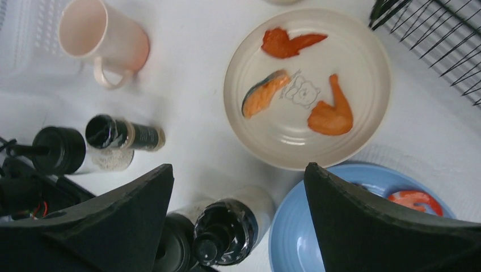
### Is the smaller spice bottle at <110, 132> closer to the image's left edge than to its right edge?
yes

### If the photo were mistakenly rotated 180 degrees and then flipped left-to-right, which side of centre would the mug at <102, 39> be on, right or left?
left

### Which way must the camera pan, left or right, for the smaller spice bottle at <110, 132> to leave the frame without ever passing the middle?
right

